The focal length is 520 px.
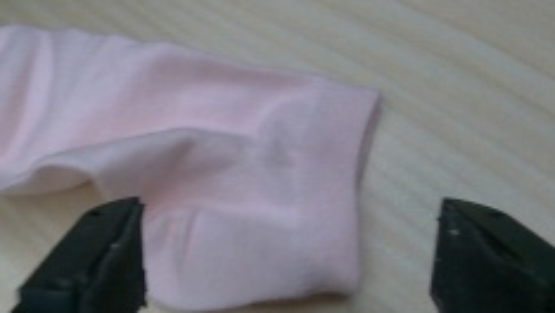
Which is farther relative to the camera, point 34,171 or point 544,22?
point 544,22

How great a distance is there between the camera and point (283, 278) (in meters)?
0.144

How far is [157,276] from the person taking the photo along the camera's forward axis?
15.2 centimetres

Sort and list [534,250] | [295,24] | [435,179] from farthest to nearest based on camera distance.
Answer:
[295,24] > [435,179] > [534,250]

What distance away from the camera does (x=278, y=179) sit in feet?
0.516

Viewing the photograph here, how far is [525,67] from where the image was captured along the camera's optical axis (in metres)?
0.174

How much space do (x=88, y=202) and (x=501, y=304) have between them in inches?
5.26

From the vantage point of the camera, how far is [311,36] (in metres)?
0.187

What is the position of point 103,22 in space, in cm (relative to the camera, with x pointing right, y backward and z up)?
(-6.7, -20.0, 5.1)

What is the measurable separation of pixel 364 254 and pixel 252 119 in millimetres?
56

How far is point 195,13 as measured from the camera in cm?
19.7

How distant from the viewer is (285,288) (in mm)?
144

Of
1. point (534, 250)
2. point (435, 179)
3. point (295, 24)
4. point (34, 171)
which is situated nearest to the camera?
point (534, 250)

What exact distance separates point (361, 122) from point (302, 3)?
0.056m

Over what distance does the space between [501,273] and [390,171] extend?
0.287ft

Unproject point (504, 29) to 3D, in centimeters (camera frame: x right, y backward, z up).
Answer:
(7.5, -18.1, 4.2)

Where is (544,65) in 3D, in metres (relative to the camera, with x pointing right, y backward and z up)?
(0.086, -0.174, 0.029)

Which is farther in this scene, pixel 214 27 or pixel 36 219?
pixel 214 27

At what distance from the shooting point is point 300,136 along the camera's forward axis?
16.3 cm

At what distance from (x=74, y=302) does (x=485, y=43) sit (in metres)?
0.160

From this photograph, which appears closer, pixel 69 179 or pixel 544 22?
pixel 69 179

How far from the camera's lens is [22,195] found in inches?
6.81

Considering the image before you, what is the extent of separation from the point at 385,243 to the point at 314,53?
0.071 m
